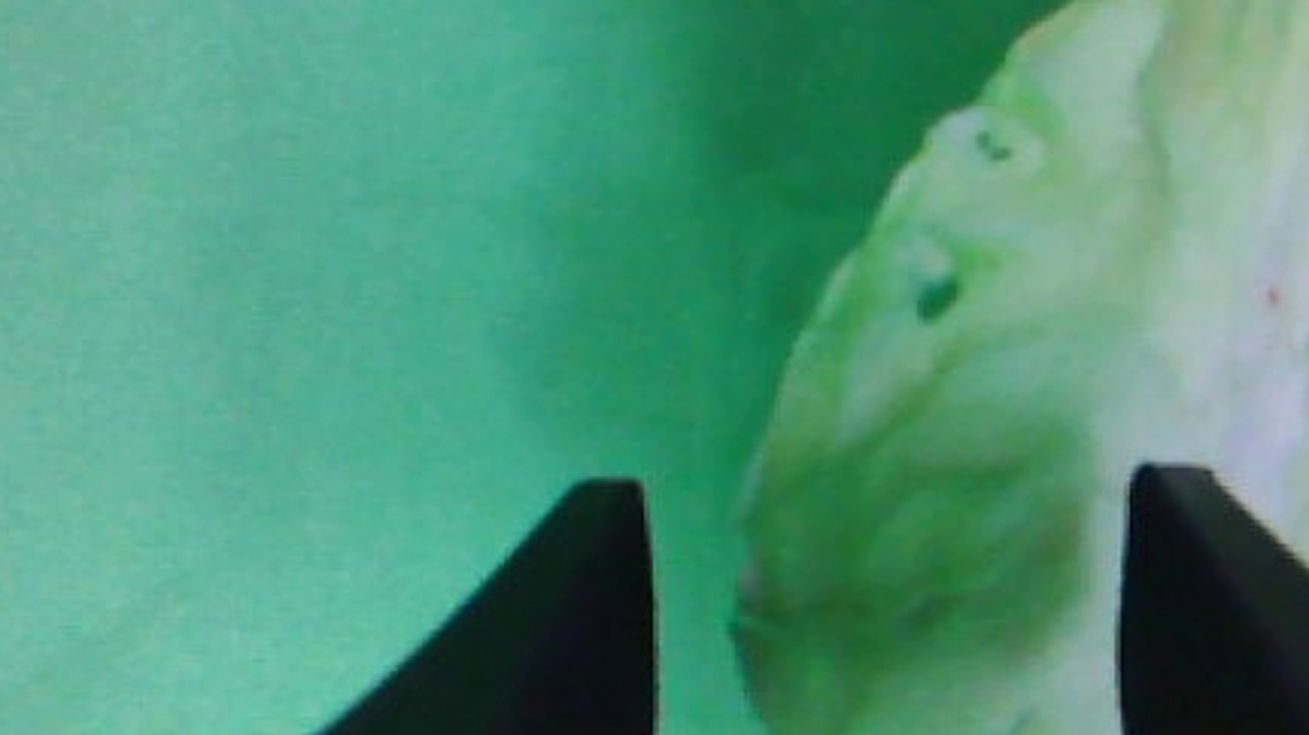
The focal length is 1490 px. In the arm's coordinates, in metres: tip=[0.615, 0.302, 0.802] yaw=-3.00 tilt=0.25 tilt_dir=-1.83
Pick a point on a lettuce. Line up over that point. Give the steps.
Lettuce: at (1128, 314)
Spot straight below the gripper: (876, 579)
Gap right in the picture ≈ 0.021 m
Gap up in the picture ≈ 0.020 m
Picture right, in the arm's axes = (cos(yaw), sin(yaw)) = (cos(-3.00), sin(-3.00)) = (-0.990, -0.141)
Picture up, in the arm's axes = (-sin(yaw), cos(yaw)) = (0.141, -0.990)
Move = gap right × picture right + gap up × picture up = 0.021 × (-0.990, -0.141) + 0.020 × (0.141, -0.990) = (-0.018, -0.023) m
Target = tip + move = (0.615, 0.302) + (-0.018, -0.023) = (0.597, 0.279) m
Length of the move = √((-0.018)² + (-0.023)²) = 0.029 m
Lined up to begin with (within 0.02 m)? 0.029 ≥ 0.02, so no
